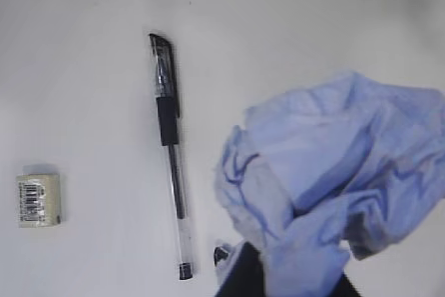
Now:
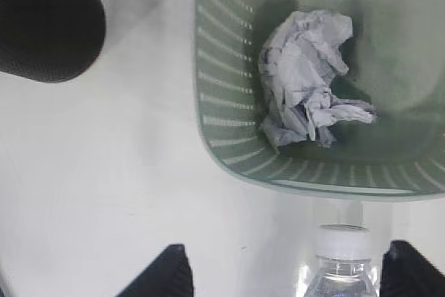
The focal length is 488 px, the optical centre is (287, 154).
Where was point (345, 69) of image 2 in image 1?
out of view
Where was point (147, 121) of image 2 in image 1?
[413, 62]
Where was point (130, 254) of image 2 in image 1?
hidden
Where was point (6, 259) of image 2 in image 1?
[194, 143]
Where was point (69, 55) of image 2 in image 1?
out of view
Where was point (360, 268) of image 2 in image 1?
out of view
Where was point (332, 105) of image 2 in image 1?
out of view
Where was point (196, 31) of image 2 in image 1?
out of view
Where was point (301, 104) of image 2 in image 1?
out of view
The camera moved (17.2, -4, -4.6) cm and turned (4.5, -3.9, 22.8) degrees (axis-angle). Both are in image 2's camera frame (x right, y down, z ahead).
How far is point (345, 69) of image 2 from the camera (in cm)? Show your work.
In image 1: out of view, so can't triangulate
Estimated depth: about 30.2 cm
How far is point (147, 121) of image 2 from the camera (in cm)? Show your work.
In image 1: (413, 62)
Lens distortion: small
Corrected for the turn = (413, 62) rotated by (-4.5, 3.9, -22.8) degrees = (408, 51)
Parallax in x = 408 - 147 = 261 px
Pixels from centre = 408 - 287 = 121 px
Depth = (focal length * move right - pixels from centre * move ahead) / parallax = (488 * 17.2 - 121 * (-4.6)) / 261 = (8393.6 - (-556.6)) / 261 = 8950.2 / 261 = 34.3 cm
